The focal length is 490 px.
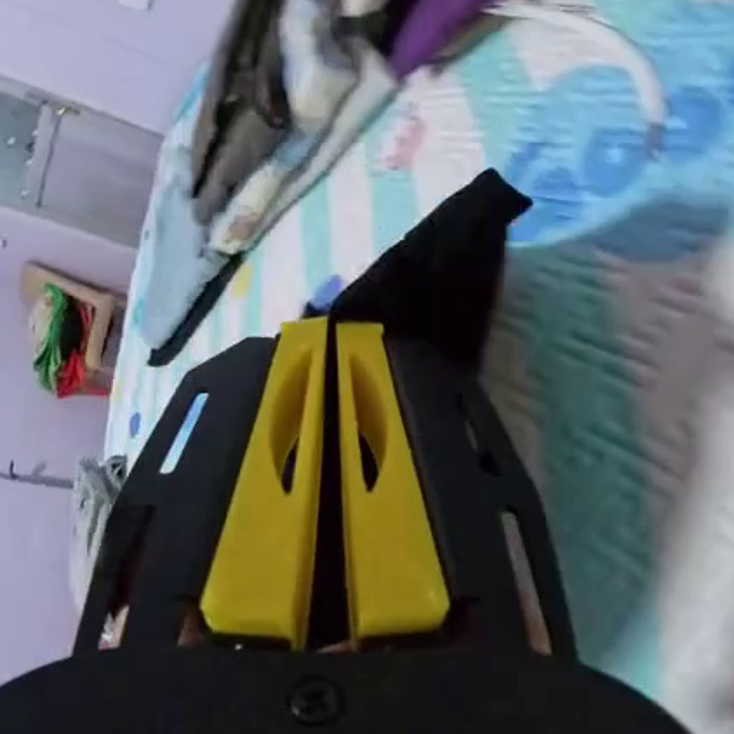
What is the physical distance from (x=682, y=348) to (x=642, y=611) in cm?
12.7

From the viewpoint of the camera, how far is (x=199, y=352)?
2.503 ft

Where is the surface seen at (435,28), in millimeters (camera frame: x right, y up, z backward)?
(64, 287, -356)

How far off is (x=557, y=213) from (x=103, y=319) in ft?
8.43

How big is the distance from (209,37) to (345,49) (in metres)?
1.14

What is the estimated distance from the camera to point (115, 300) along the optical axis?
7.991 feet

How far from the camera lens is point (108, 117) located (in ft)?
4.89

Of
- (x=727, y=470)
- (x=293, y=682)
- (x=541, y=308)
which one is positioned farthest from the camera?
(x=541, y=308)

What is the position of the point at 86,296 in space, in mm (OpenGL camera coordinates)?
(-1501, 359, -2326)

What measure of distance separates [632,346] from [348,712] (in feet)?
0.79

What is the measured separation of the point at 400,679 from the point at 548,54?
0.40 m

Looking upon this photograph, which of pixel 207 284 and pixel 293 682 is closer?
pixel 293 682

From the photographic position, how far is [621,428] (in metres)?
0.23

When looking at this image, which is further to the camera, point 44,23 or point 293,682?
point 44,23

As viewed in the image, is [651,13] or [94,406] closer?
[651,13]

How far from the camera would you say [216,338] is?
0.72 m

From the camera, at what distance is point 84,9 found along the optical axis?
1068 millimetres

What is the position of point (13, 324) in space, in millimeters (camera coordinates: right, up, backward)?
(-2038, 213, -2355)

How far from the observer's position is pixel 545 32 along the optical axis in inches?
12.35

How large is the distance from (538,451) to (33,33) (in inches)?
71.06

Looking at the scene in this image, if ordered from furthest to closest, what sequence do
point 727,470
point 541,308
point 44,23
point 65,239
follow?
1. point 65,239
2. point 44,23
3. point 541,308
4. point 727,470

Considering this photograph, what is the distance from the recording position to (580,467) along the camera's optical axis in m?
0.25

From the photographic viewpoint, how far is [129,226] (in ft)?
6.87
